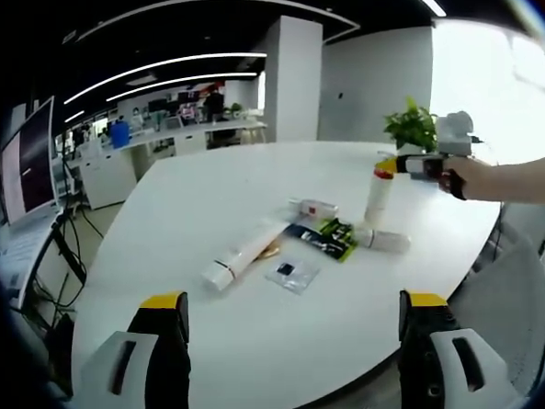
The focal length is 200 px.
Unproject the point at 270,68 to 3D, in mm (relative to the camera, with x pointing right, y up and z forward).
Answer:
(-74, 2065, 2430)

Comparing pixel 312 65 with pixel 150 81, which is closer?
pixel 312 65

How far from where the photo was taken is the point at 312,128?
286.9 cm

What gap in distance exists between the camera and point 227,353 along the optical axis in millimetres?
176

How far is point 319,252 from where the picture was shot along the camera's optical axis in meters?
0.332

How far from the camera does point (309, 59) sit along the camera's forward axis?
7.335ft

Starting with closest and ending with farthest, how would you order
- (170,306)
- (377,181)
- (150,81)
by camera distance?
(170,306) → (377,181) → (150,81)

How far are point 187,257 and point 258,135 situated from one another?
3103 millimetres

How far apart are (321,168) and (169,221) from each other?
1.908 feet

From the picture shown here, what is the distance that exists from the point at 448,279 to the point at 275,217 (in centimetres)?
39.3

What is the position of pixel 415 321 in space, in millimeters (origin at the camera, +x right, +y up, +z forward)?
(63, -52, 57)

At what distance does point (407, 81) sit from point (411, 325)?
276.7cm

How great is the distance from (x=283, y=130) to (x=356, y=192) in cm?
243.1

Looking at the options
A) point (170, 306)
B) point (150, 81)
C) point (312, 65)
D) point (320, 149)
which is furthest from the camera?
point (150, 81)

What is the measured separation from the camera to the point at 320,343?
0.185 metres

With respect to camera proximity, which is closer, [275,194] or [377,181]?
[377,181]

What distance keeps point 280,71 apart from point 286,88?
11.05 inches

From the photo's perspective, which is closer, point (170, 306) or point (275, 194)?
point (170, 306)

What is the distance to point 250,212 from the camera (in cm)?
45.6

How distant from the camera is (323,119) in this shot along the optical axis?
130.30 inches

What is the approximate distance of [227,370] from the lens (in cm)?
15.5

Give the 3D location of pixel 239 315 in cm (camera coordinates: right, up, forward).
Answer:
(-4.7, -14.6, 22.5)

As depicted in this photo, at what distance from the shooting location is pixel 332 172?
70.9 cm
